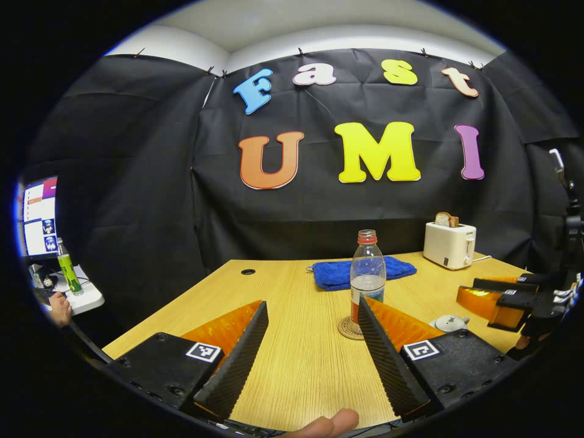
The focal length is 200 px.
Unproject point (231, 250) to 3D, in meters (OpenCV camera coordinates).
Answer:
(-0.275, 0.161, 0.828)

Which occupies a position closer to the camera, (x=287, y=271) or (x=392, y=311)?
(x=392, y=311)

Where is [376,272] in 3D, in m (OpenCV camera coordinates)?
(0.126, 0.092, 0.261)

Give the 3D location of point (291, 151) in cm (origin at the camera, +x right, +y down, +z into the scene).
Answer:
(-1.0, -31.6, 75.5)

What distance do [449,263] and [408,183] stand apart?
391mm

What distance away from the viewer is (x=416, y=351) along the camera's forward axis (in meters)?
0.055

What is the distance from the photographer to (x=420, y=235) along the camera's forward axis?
2.217ft

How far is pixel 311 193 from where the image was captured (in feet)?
2.423

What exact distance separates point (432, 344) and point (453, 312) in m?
0.383

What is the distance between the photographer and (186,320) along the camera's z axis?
1.082ft

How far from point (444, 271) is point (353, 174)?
0.531 m

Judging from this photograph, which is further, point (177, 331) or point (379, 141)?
point (379, 141)

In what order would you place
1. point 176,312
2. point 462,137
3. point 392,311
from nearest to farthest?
point 392,311
point 176,312
point 462,137

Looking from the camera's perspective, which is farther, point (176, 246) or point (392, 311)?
point (176, 246)

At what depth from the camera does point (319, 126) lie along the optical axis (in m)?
0.730

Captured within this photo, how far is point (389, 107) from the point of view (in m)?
0.650

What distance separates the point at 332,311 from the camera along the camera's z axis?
374 millimetres

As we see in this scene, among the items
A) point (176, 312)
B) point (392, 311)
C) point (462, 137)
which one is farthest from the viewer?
point (462, 137)

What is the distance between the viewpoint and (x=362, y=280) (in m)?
0.267

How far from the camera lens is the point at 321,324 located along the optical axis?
1.084 feet

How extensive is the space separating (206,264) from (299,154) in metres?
0.681

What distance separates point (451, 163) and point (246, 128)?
94.0 cm

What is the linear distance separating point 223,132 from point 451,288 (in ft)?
3.632
